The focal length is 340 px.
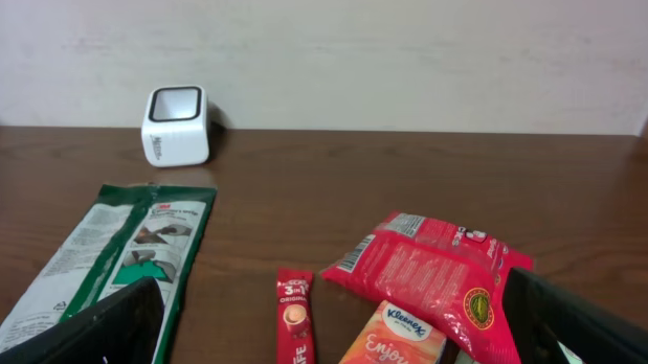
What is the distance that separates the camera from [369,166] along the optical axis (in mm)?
500

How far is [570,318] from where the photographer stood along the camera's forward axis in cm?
6.6

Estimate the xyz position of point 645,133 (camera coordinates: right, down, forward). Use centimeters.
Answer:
(56.1, -8.5, 58.4)

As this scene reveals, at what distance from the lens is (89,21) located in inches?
20.75

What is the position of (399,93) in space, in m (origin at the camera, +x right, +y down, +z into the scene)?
(0.128, -0.150, 0.573)

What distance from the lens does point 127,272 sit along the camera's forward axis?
301 mm

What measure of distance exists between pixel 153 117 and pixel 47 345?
48.1cm

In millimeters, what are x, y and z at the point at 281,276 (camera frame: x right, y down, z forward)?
(-39, 86, 311)

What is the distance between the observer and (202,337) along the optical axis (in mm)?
268

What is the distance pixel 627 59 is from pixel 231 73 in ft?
2.08

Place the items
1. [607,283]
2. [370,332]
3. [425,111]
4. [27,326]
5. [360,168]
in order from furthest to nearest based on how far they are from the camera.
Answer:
[425,111], [360,168], [607,283], [27,326], [370,332]

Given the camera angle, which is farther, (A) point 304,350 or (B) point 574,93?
(B) point 574,93

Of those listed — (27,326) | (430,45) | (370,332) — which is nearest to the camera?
(370,332)

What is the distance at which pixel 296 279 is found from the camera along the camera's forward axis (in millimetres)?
302

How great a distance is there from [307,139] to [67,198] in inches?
13.59

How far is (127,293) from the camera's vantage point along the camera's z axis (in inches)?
3.19

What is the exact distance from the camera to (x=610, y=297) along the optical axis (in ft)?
0.98

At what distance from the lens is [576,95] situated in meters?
0.56

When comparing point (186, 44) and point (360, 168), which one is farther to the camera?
point (186, 44)

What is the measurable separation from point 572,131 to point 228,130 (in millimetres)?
614

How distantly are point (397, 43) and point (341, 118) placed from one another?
152 mm

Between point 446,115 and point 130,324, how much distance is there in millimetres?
594

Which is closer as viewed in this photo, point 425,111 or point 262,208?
point 262,208
